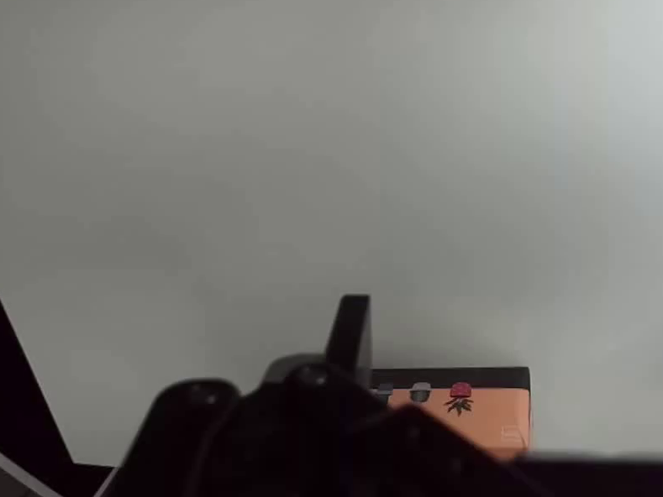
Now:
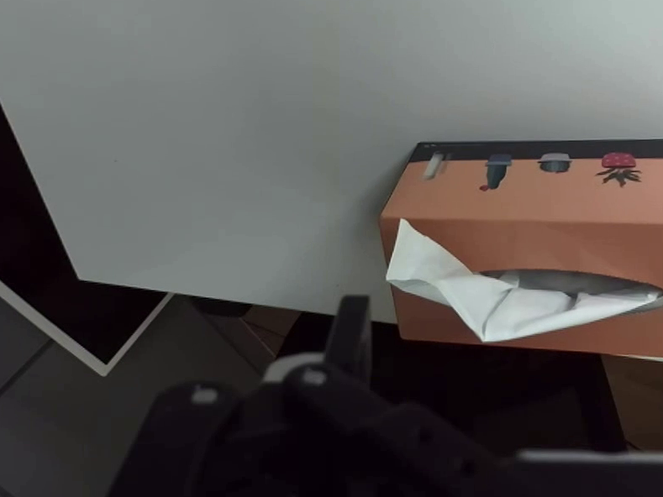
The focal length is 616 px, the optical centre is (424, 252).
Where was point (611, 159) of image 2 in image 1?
[456, 388]
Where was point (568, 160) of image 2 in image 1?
[429, 390]
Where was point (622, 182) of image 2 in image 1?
[459, 411]
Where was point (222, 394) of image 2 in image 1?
on the gripper
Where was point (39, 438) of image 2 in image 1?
out of view
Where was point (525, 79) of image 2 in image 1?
[398, 333]
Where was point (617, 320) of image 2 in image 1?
out of view
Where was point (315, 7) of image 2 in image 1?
[255, 293]
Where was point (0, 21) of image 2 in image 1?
[26, 298]
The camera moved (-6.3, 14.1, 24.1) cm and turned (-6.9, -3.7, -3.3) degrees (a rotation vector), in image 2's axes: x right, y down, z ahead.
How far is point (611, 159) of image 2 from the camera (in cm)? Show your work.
In image 1: (456, 388)
Lens distortion: small
With the camera's turn undone = (456, 388) rotated by (6.9, 3.7, 3.3) degrees = (489, 315)
Parallax in y = 315 - 159 = 156 px
Pixels from centre = 315 - 252 = 63 px
Depth = (focal length * move down - pixels from centre * move ahead) / parallax = (616 * 14.1 - 63 * 24.1) / 156 = (8685.6 - 1518.3) / 156 = 7167.3 / 156 = 45.9 cm
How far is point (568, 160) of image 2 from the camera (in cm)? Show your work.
In image 1: (429, 390)
Lens distortion: small
With the camera's turn undone = (429, 390) rotated by (6.9, 3.7, 3.3) degrees = (463, 315)
Parallax in y = 315 - 160 = 155 px
Pixels from centre = 315 - 252 = 63 px
Depth = (focal length * move down - pixels from centre * move ahead) / parallax = (616 * 14.1 - 63 * 24.1) / 155 = (8685.6 - 1518.3) / 155 = 7167.3 / 155 = 46.2 cm
